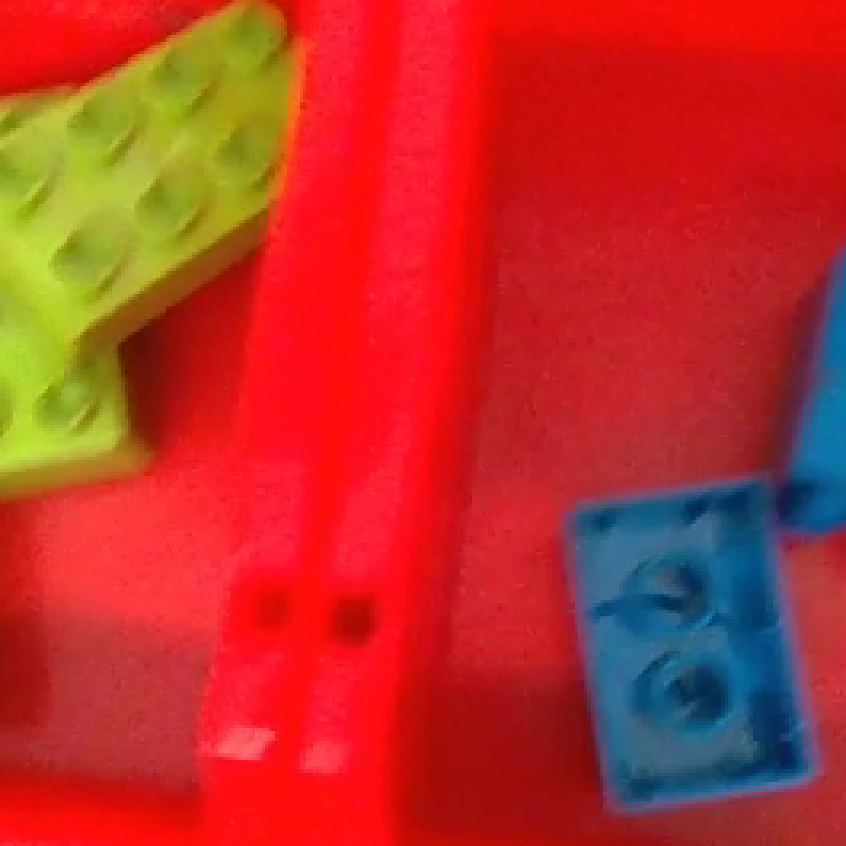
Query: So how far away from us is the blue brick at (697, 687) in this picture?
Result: Looks like 0.198 meters.
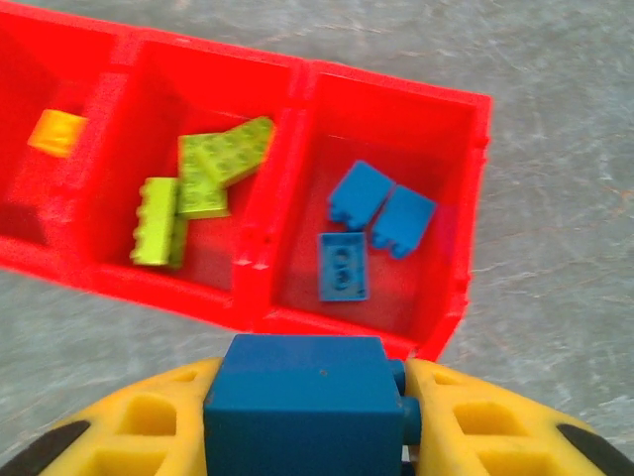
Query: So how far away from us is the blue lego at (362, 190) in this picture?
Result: Looks like 0.275 meters.
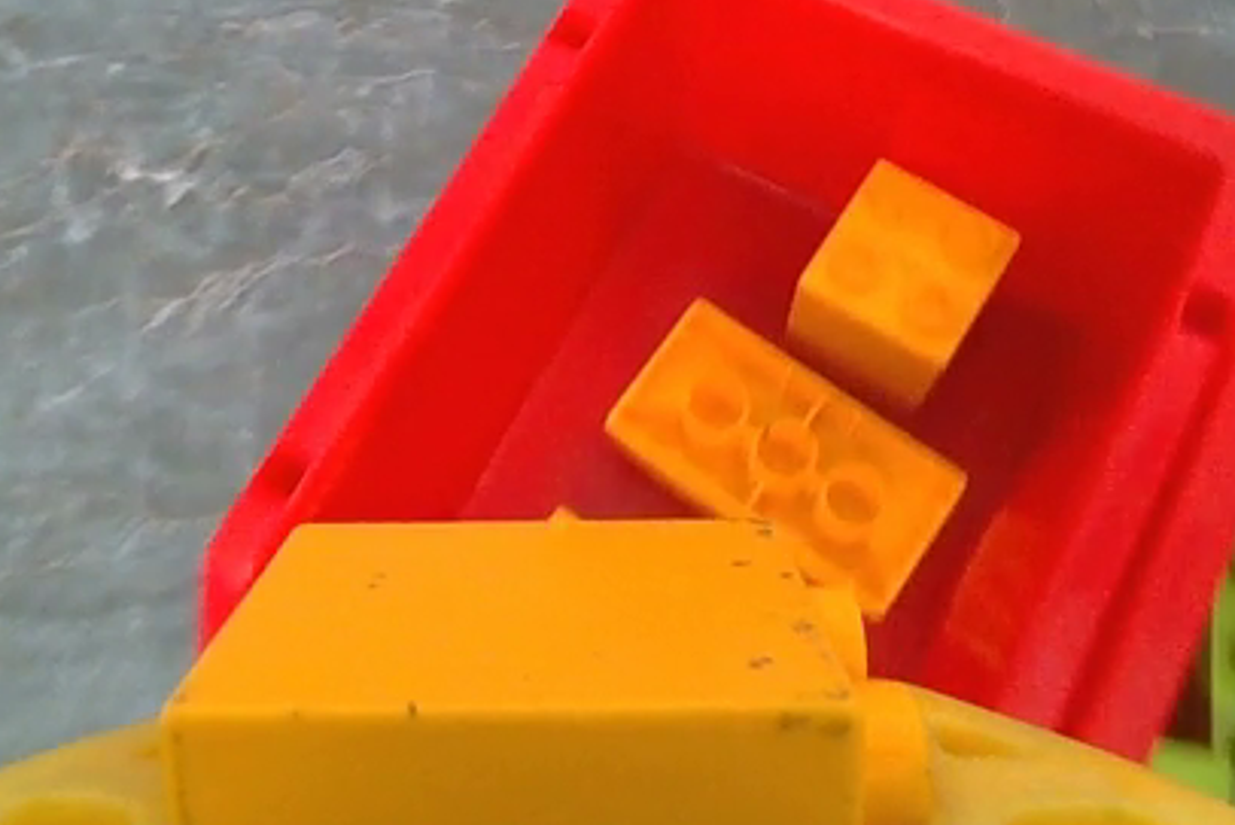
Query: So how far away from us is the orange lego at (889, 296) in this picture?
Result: Looks like 0.224 meters.
